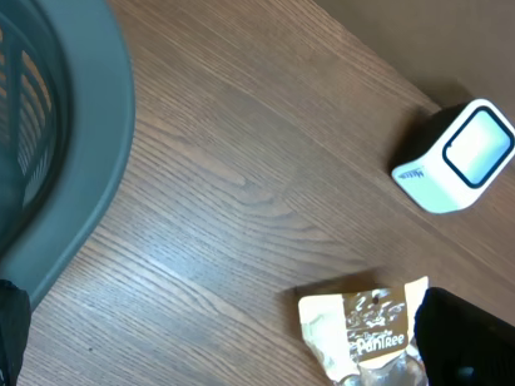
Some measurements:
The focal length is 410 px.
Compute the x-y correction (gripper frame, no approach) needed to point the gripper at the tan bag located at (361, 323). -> 14.8 centimetres to the right, 26.4 centimetres down
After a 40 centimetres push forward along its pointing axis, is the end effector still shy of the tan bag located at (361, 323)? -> no
